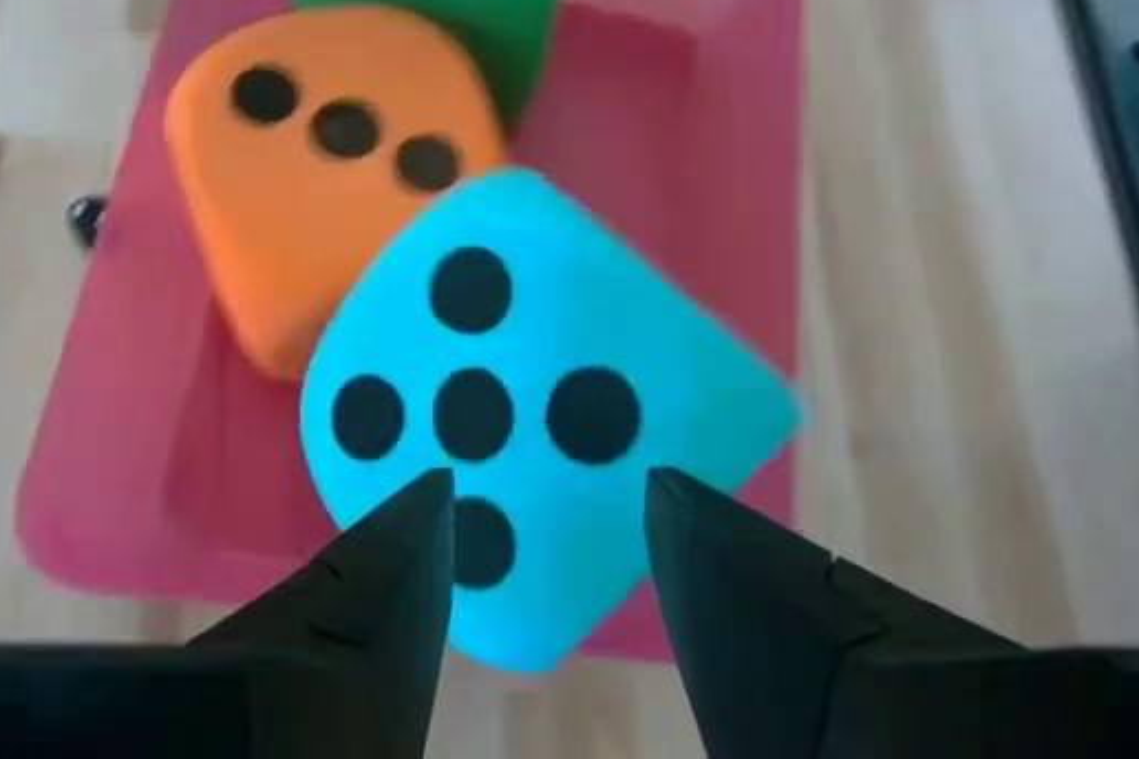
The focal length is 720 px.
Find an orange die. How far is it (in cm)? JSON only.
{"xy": [332, 111], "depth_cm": 17.5}
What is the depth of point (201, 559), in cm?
22.0
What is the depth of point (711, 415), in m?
0.134
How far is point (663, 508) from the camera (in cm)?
9.9
